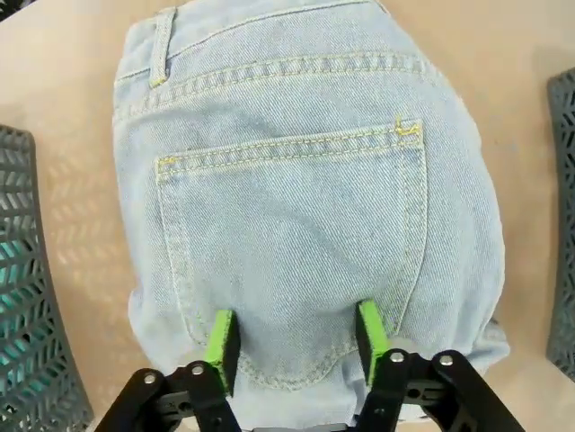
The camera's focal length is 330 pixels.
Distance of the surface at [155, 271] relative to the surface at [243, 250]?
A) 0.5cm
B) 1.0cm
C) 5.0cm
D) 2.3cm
C
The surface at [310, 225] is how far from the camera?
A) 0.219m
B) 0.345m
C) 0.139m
C
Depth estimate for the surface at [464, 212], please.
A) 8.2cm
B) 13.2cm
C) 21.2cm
B
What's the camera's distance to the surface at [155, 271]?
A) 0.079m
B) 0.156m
B
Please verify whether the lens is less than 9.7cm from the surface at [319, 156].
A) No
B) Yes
A
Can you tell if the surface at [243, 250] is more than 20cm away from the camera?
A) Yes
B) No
B
